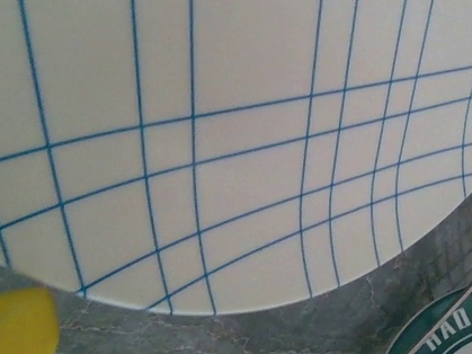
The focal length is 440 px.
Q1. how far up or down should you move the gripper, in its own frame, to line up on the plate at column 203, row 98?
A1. 36 millimetres up.

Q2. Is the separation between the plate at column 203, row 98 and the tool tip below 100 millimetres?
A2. Yes.

